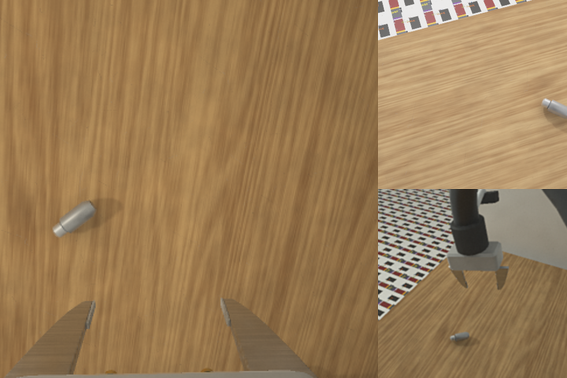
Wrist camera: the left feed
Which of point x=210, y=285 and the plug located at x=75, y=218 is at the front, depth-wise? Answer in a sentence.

That would be the plug located at x=75, y=218.

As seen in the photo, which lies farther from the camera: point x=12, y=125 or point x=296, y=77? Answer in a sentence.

Point x=296, y=77 sits farther back.

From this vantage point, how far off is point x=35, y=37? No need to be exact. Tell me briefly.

Roughly 29 cm from the viewpoint.

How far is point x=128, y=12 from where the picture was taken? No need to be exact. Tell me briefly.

Maybe 31 cm.

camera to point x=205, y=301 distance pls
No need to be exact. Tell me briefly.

Maybe 43 cm.

